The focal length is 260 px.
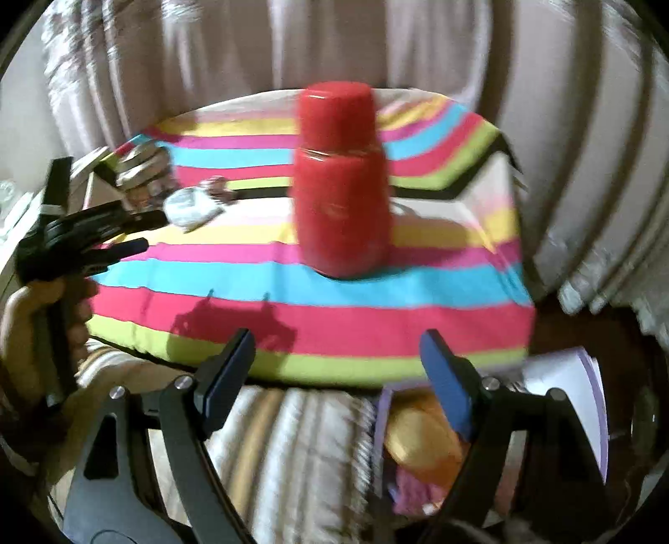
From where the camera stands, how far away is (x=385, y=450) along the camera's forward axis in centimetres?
19.0

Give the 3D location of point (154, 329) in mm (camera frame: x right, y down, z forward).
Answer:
(-258, 96, 288)

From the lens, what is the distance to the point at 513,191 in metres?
0.316

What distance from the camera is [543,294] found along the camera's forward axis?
0.791 meters

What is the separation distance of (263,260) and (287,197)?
16.5 centimetres

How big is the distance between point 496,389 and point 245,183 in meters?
0.578

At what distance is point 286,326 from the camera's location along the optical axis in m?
0.294

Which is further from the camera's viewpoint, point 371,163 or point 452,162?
point 452,162

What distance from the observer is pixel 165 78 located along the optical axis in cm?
45.8

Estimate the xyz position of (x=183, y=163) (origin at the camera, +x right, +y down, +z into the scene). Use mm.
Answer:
(-425, -271, 581)

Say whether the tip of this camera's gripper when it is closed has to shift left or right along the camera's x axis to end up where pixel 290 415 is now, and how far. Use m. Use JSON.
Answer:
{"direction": "left", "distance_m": 0.040}

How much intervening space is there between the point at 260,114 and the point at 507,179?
592 millimetres

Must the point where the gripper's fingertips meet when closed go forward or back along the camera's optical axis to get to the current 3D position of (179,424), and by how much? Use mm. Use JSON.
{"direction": "back", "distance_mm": 76}

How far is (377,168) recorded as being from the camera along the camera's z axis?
245 millimetres

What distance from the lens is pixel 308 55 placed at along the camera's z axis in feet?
1.515

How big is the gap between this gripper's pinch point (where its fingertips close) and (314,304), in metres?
0.186

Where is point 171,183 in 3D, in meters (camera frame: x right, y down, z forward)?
(-0.346, -0.164, 0.438)

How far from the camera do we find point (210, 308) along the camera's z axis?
0.314 metres

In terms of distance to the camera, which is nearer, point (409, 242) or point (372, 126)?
point (372, 126)

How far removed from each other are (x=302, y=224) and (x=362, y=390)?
0.198m

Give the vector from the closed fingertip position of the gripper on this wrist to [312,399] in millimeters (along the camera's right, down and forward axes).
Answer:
(-24, 90, 83)

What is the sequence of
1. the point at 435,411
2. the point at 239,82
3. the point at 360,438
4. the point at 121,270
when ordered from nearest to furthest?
the point at 360,438
the point at 435,411
the point at 121,270
the point at 239,82

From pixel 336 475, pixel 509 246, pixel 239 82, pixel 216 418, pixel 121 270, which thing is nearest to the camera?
pixel 216 418

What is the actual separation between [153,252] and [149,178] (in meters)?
0.144

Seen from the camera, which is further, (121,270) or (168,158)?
(168,158)

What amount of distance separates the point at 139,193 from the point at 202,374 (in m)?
0.485

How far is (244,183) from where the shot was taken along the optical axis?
0.532m
